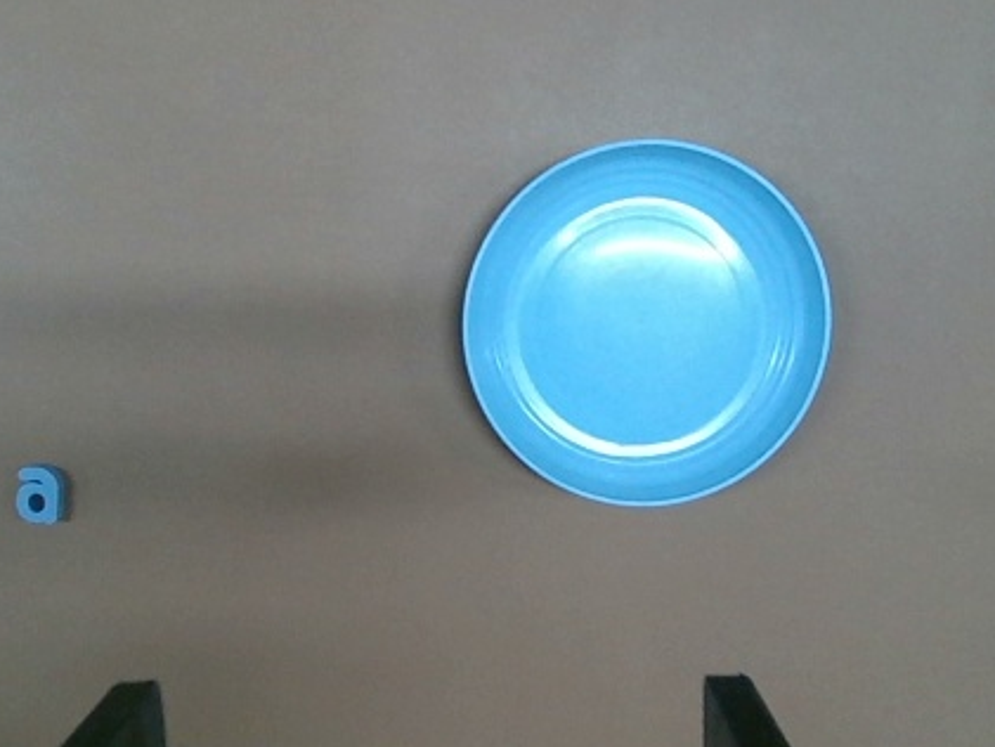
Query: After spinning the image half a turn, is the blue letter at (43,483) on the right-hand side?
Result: yes
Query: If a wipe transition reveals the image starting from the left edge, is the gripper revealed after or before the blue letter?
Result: after
